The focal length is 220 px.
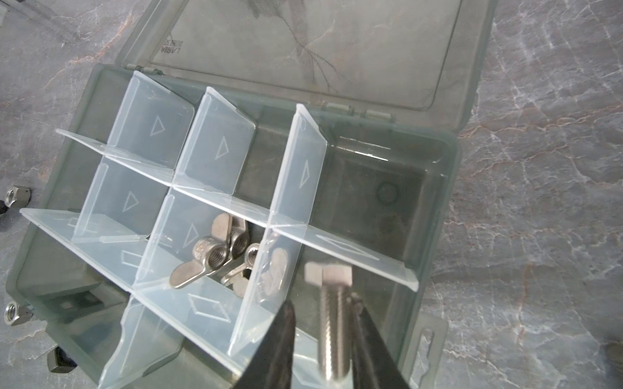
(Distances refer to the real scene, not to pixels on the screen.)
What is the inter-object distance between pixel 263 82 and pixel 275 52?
0.092ft

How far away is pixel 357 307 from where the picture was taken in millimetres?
84

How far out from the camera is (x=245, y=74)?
205 mm

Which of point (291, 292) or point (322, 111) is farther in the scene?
point (291, 292)

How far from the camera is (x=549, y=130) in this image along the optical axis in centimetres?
12.6

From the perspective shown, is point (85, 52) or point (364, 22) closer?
point (364, 22)

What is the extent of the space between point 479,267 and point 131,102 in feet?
0.855

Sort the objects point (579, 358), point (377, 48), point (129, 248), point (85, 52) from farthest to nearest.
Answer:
point (85, 52) → point (129, 248) → point (377, 48) → point (579, 358)

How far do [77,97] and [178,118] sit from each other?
8.35 inches

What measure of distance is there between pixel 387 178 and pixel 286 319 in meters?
0.106

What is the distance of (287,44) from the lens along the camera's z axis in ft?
0.640

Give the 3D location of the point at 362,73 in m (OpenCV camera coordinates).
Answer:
(0.040, -0.088, 0.167)

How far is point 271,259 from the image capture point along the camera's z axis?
126 mm

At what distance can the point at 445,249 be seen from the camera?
0.137 metres

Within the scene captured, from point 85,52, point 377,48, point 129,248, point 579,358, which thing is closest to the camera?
point 579,358

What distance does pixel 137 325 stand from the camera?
0.148 meters

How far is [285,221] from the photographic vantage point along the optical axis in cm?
12.8

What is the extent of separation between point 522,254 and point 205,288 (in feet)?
0.665

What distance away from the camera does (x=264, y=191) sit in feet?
0.595

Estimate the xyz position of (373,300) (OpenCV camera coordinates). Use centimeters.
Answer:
(4.0, 6.3, 14.5)

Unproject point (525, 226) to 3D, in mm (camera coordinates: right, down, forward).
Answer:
(124, 17, 124)

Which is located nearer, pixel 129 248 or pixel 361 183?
pixel 361 183

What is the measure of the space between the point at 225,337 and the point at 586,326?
18.9 cm
